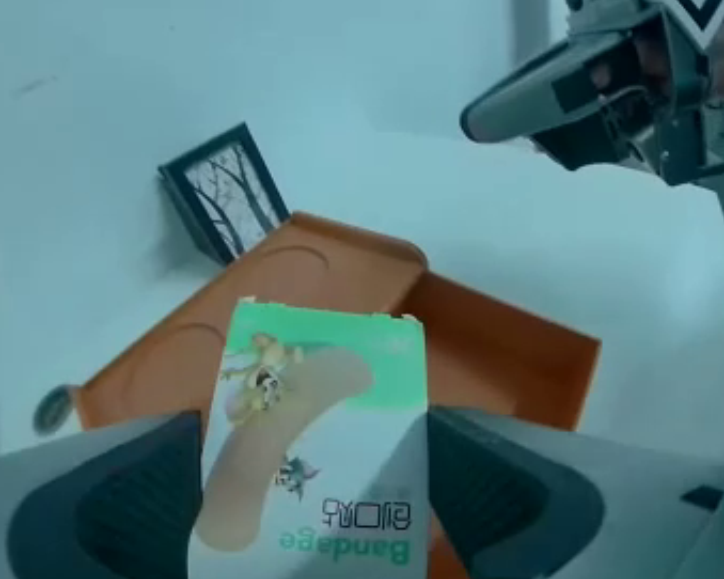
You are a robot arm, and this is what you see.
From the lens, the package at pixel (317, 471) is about 3 inches away.
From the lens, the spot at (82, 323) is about 14 inches away.
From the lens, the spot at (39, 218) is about 11 inches away.
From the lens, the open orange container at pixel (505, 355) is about 10 inches away.
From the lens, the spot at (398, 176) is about 20 inches away.
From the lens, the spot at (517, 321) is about 9 inches away.
